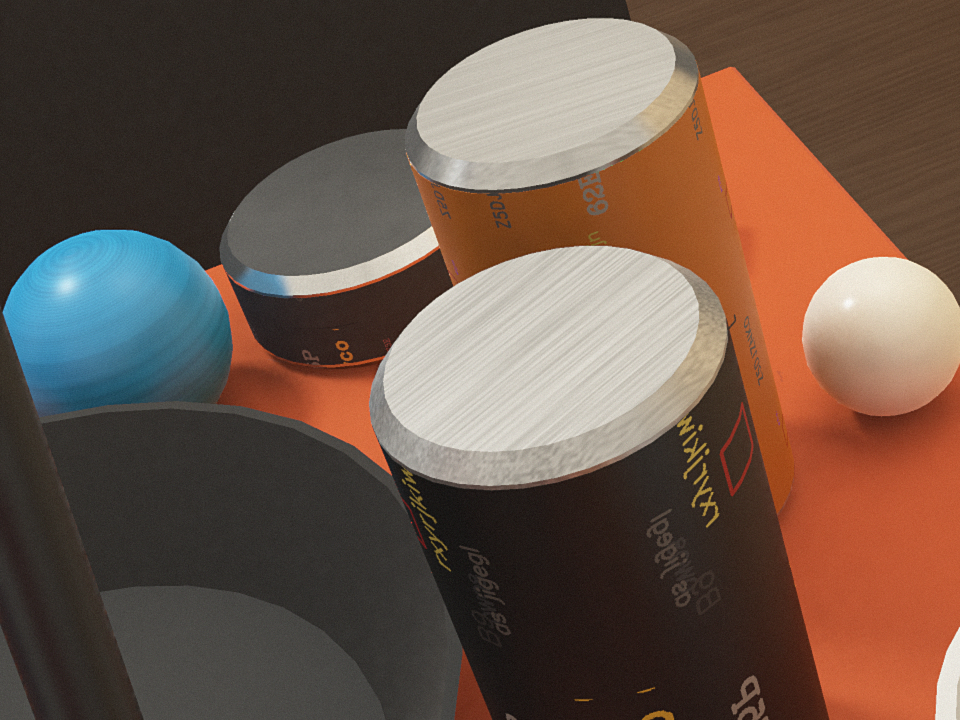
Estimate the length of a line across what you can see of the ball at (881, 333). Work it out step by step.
True size ≈ 3.9 cm
Edges: (881, 257), (881, 415)
Size in pixels = 415 - 257 = 158 px
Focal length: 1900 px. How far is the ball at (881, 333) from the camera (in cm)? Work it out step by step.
Distance = focal length · true size / size in pixels = 1900 · 3.9 / 158 = 46.9 cm
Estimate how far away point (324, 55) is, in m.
0.820
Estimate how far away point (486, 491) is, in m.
0.317
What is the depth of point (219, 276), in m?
0.630
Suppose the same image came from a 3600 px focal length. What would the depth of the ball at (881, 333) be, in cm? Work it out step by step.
Distance = focal length · true size / size in pixels = 3600 · 3.9 / 158 = 88.9 cm
